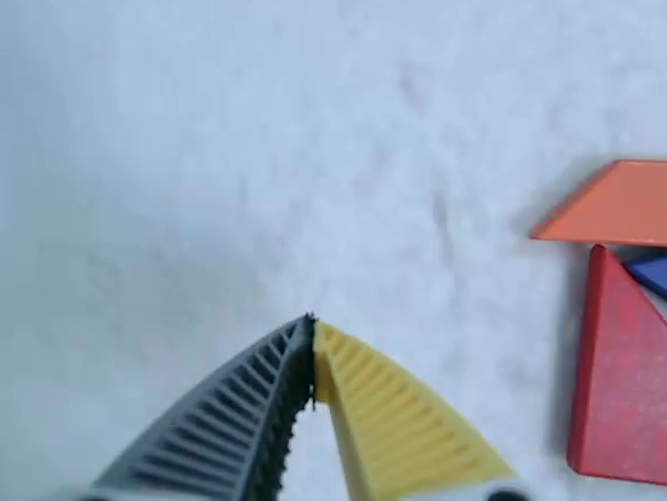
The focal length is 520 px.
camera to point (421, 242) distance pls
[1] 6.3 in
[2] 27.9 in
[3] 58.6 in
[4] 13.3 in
1
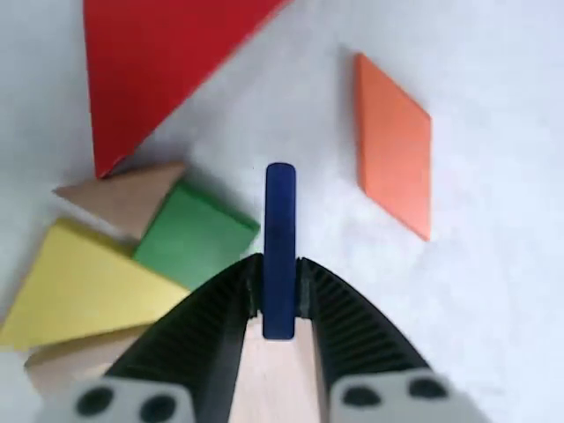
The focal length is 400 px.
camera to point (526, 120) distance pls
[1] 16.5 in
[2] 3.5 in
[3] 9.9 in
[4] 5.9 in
4
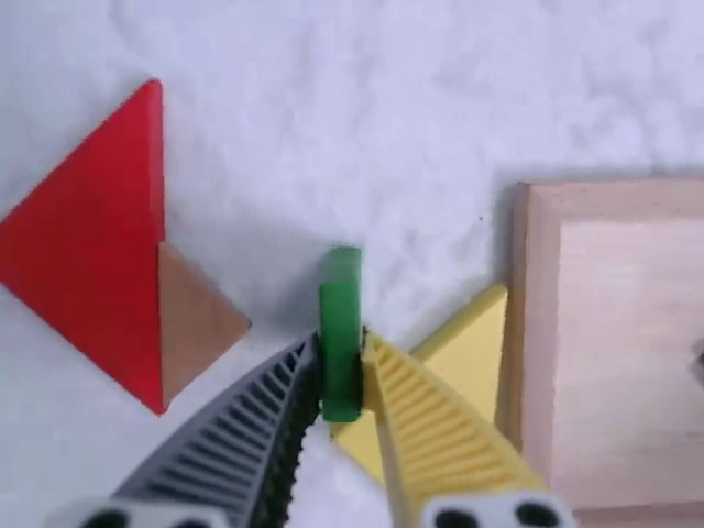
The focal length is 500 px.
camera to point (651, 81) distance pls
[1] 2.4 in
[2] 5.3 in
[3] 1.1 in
2
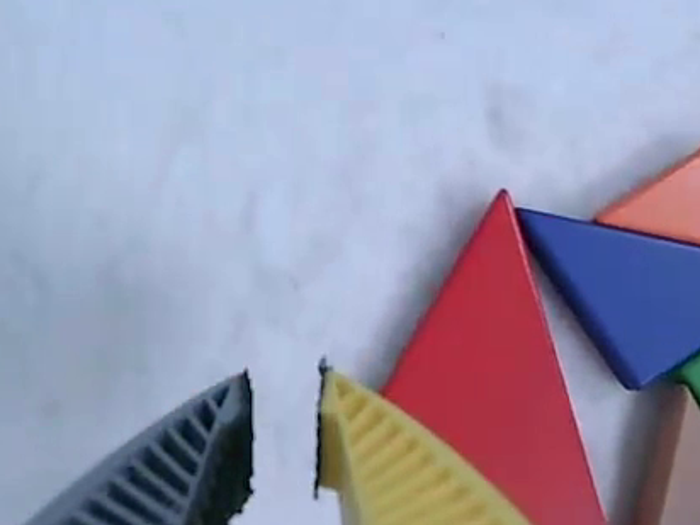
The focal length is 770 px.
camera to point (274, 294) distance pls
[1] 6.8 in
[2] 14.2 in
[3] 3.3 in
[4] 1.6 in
1
